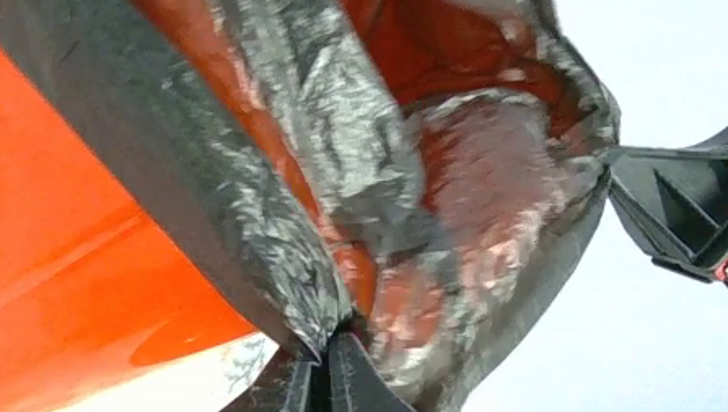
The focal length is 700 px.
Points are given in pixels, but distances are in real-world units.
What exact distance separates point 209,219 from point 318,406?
3.9cm

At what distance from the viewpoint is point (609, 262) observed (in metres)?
0.81

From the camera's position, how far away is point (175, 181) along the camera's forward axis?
0.13m

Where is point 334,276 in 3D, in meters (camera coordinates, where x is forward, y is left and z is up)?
(0.133, 0.006, -0.013)

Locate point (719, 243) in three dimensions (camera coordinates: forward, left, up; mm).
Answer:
(390, -194, -21)

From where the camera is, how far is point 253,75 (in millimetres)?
140

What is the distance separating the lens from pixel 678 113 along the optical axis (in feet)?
2.42

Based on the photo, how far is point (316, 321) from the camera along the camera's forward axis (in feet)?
0.42

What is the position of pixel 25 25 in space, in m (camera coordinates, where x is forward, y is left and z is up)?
(0.130, 0.064, 0.034)

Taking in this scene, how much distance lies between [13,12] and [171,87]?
0.111 ft

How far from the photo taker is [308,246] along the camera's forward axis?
0.13 metres

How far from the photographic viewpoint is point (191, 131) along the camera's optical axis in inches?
5.02

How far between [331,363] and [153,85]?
6.0cm

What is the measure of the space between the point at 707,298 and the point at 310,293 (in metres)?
0.77

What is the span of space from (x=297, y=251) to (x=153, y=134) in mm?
34

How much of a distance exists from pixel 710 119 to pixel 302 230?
2.310 ft

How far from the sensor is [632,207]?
1.306ft

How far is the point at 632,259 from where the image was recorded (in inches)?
31.66
